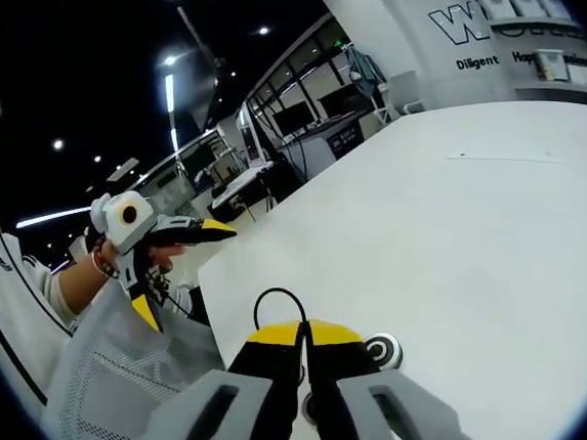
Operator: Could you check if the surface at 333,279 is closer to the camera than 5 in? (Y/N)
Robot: N
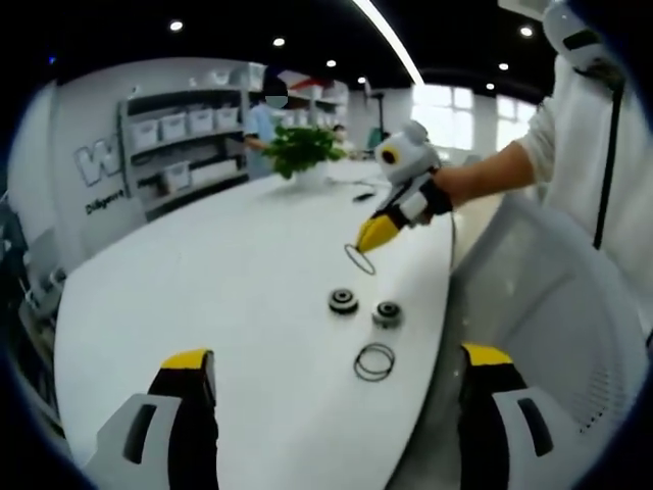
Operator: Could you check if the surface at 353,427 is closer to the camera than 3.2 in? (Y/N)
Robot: N
